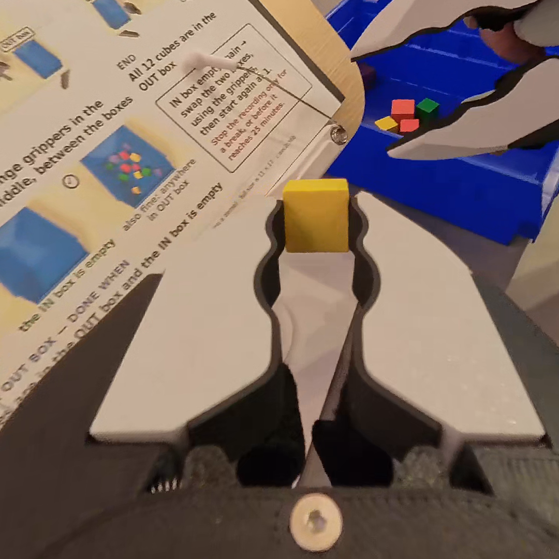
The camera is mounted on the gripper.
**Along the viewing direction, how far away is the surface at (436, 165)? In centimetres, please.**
It's 33.2 centimetres away.

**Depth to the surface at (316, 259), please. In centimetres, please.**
40.6 centimetres, roughly.

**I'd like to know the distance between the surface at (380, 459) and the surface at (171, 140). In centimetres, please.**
About 25.4 centimetres.

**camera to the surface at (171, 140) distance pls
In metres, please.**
I'd say 0.214 metres.

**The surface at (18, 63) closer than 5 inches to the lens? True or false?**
False

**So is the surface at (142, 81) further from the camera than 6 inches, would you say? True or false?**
True

